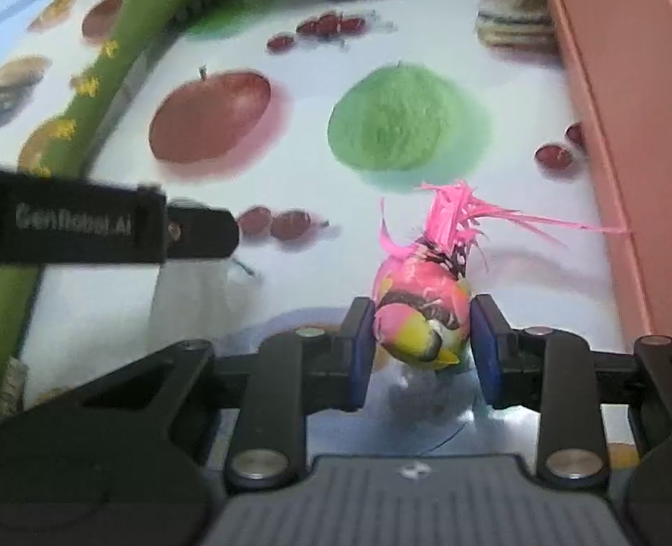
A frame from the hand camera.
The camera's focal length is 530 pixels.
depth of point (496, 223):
23.6 centimeters
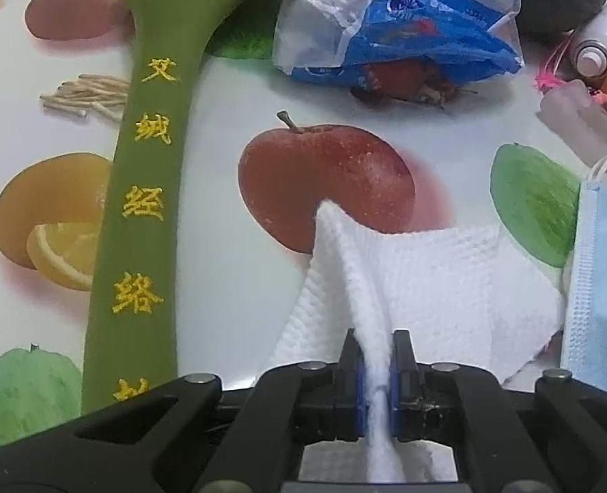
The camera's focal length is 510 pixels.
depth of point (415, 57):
26.2 centimeters
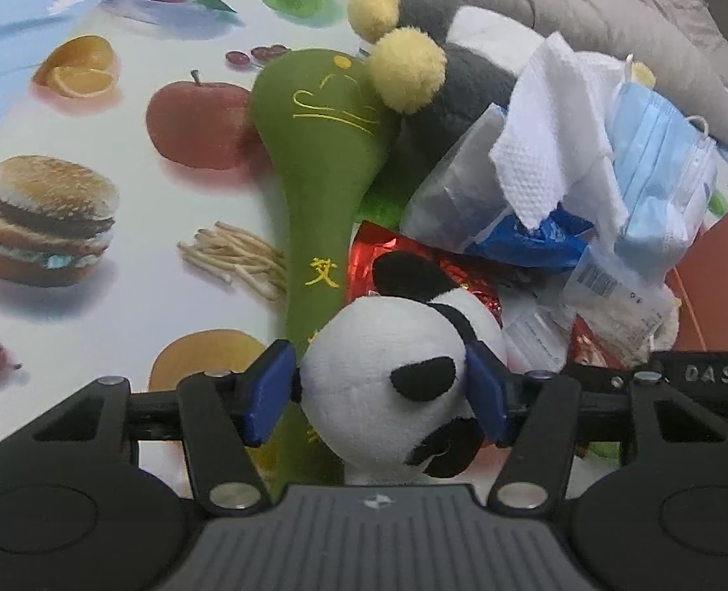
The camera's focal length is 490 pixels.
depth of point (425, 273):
20.5 centimeters
